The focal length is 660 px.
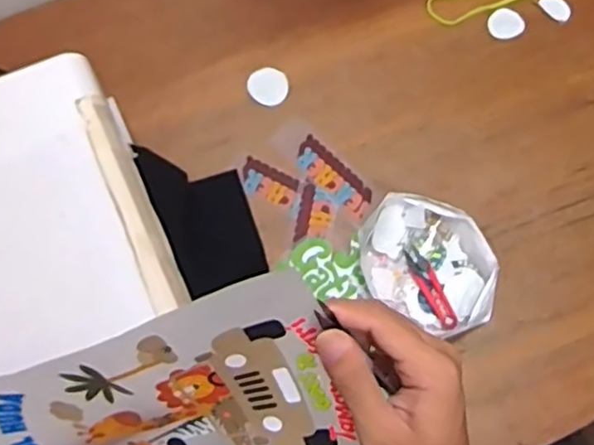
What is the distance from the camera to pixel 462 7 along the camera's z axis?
3.403ft

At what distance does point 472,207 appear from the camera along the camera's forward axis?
3.001 feet

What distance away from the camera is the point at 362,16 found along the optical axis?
3.407 feet

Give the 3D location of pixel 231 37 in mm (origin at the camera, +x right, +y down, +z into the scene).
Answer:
(-100, -284, 1030)

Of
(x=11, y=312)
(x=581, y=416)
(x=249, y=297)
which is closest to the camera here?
(x=249, y=297)

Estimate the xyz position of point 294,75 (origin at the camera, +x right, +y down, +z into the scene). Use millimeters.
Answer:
(-3, -220, 999)

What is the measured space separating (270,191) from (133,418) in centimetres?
59.6

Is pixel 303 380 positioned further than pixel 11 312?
No

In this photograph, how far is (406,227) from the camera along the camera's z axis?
891 mm

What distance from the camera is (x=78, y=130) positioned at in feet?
2.535

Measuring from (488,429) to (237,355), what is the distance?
58.9 centimetres

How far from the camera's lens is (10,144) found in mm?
771

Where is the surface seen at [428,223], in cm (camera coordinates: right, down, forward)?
(18.0, 0.2, 88.8)

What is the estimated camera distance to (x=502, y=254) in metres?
0.886

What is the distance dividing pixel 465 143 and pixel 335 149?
0.191 meters

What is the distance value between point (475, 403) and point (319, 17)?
622mm

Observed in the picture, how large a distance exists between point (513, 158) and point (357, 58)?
0.278 meters

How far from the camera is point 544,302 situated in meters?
0.855

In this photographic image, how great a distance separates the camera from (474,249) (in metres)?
0.856

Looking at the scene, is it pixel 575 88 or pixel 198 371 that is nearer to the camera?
pixel 198 371

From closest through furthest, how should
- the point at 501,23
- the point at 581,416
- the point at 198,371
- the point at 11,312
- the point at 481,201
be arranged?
the point at 198,371, the point at 11,312, the point at 581,416, the point at 481,201, the point at 501,23

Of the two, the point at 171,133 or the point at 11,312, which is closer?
the point at 11,312

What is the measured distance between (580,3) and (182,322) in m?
0.954
